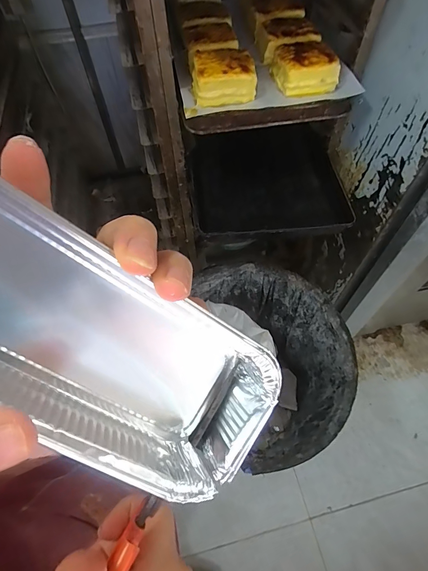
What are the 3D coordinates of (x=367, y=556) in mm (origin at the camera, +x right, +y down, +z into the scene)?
(503, 888, 1061)

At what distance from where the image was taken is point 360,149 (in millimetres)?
836

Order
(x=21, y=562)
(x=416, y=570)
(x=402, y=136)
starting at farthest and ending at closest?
(x=416, y=570) → (x=402, y=136) → (x=21, y=562)

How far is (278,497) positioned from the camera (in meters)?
1.149

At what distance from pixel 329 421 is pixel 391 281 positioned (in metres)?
0.448

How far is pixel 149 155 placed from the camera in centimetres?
94.3

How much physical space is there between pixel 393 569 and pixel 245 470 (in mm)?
863

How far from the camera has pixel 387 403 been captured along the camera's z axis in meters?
1.276

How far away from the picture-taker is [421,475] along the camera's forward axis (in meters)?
1.152

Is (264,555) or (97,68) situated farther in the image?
(97,68)

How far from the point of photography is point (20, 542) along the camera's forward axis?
0.803ft

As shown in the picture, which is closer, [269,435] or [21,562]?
[21,562]

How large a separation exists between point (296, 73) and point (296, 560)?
139.2 cm

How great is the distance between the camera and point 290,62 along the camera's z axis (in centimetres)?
69.0

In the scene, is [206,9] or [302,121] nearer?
[302,121]

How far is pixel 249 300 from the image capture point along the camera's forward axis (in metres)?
0.984

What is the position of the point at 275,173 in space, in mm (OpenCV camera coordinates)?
(178, -321, 932)

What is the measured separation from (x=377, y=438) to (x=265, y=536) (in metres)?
0.533

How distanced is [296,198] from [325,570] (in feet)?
3.855

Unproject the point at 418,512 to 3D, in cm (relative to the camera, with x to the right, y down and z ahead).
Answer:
(69.4, 77.0, 110.0)

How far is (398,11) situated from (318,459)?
4.359 ft

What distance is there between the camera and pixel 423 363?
1.358 metres

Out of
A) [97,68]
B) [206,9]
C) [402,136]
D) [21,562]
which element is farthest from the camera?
[97,68]
